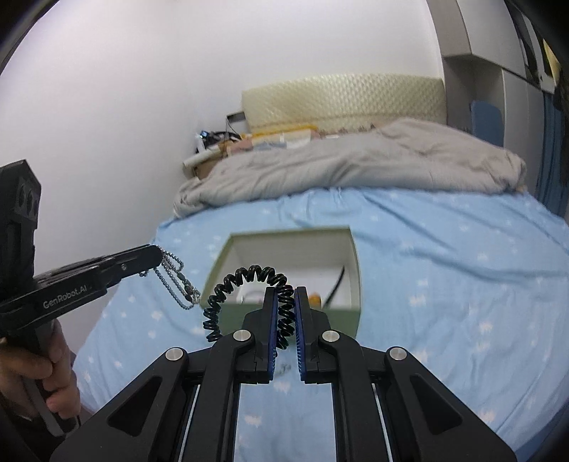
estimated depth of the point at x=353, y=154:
74.6 cm
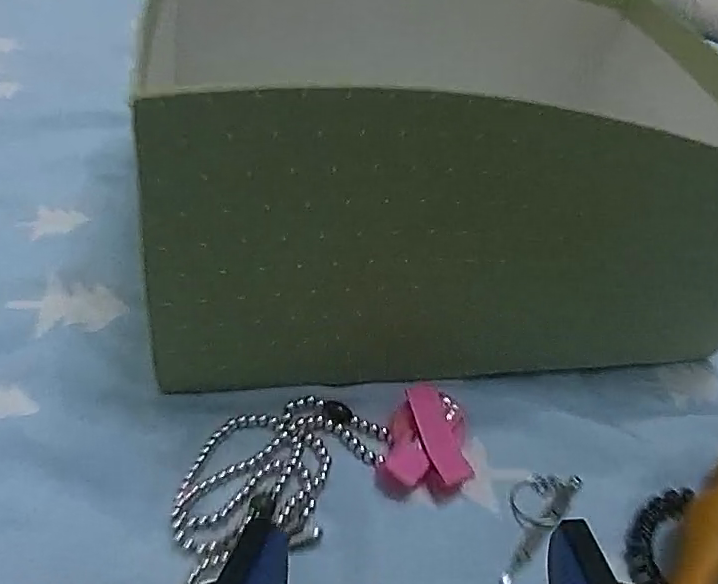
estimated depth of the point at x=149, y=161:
13.0 cm
